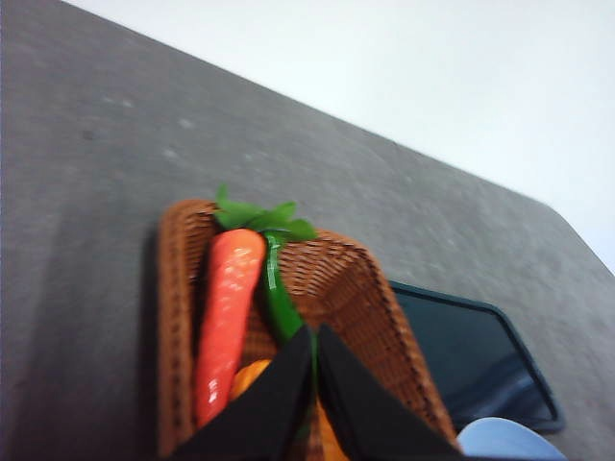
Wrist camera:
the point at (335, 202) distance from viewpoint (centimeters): 58.1
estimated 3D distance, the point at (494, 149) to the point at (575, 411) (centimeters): 59.0
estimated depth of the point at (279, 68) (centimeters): 71.4
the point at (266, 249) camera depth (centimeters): 34.3
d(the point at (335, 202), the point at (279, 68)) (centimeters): 27.7
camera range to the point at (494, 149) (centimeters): 95.3
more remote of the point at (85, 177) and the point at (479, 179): point at (479, 179)
